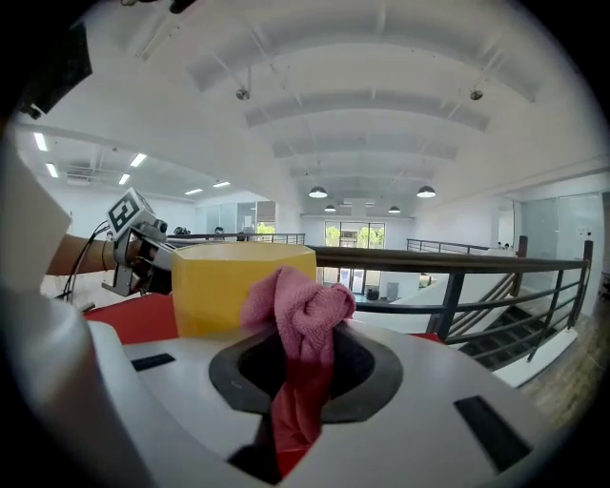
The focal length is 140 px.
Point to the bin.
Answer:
[238,285]

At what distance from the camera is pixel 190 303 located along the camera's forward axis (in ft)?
0.205

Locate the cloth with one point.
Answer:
[297,310]
